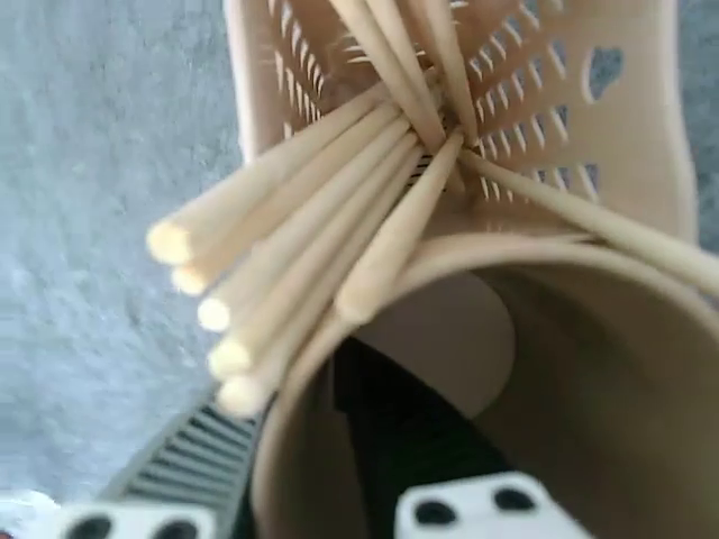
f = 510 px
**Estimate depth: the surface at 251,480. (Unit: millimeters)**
Roughly 86 mm

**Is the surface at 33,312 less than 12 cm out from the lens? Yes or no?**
No

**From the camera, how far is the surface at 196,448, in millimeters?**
Roughly 90 mm

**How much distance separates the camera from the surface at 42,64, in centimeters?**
Roughly 27.0 cm

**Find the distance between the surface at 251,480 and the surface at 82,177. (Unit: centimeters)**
Roughly 25.2 cm

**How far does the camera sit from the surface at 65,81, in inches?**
Roughly 10.6 in

